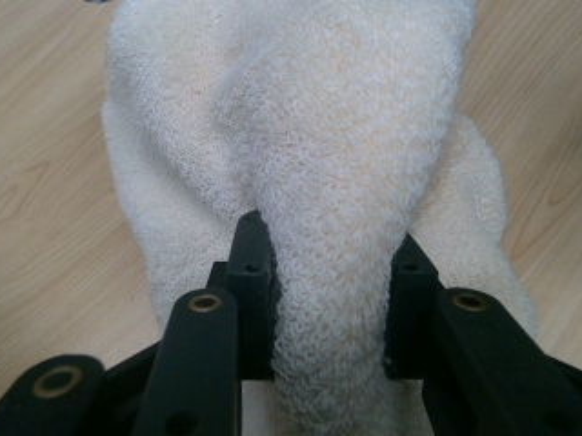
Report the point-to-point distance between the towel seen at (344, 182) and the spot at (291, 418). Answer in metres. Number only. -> 0.052
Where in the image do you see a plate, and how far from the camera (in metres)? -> Not found.
